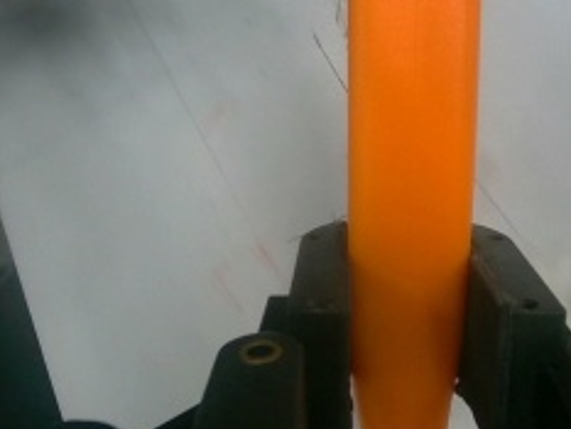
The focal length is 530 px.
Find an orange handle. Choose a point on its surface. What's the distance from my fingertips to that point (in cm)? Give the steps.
Where the fingertips would meet: at (396, 268), depth ≈ 11.2 cm
Orange handle: at (415, 3), depth ≈ 8.1 cm
Ahead = object depth - fingertip depth = 8.1 - 11.2 = -3.1 cm
Right of the fingertips ≈ 0.0 cm
Down from the fingertips ≈ -4.2 cm
Distance = sqrt(ahead^2 + right^2 + down^2) = sqrt((-3.1)^2 + 0.0^2 + (-4.2)^2) = 5.2 cm
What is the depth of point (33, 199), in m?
0.262
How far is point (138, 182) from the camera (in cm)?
25.5
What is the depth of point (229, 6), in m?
0.283
